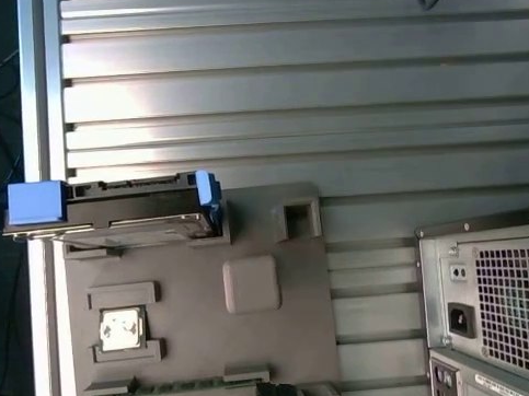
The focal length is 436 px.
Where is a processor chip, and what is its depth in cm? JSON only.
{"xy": [122, 326], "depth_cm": 34.9}
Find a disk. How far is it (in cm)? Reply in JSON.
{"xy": [106, 213], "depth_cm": 21.5}
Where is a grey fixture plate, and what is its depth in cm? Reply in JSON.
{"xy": [302, 299], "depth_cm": 36.2}
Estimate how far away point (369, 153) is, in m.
0.375
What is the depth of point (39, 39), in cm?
37.4
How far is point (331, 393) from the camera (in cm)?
32.9
